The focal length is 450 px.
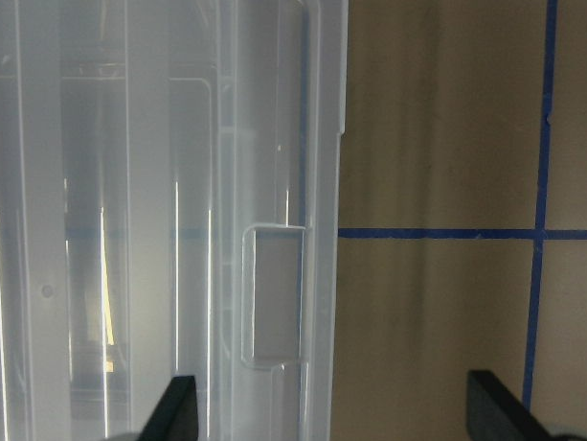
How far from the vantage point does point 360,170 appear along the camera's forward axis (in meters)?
0.434

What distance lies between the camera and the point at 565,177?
17.20 inches

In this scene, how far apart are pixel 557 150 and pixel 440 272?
16.5 centimetres

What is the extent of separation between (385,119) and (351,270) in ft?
0.498

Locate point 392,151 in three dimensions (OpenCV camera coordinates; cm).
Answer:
(9.6, -6.7, 43.3)

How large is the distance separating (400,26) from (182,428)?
401 millimetres

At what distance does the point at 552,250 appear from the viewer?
1.462 ft

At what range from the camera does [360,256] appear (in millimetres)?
445

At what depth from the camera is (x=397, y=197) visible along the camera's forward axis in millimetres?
438

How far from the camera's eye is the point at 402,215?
17.34 inches

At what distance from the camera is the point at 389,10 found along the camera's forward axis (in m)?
0.417

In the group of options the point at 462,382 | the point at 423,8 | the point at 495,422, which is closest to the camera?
the point at 495,422

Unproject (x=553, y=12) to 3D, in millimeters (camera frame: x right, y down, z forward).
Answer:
(247, -196, 418)

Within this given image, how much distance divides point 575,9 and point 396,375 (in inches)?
15.63

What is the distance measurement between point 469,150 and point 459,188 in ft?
0.126

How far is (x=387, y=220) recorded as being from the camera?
441 mm

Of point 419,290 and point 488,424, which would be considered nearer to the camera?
point 488,424

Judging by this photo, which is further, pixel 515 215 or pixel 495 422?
pixel 515 215

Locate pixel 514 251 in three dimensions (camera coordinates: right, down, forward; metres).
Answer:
(0.222, 0.031, 0.446)

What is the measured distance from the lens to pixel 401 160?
0.434 meters

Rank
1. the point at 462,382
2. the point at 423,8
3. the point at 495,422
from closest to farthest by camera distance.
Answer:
the point at 495,422 < the point at 423,8 < the point at 462,382

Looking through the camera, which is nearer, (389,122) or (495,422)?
(495,422)
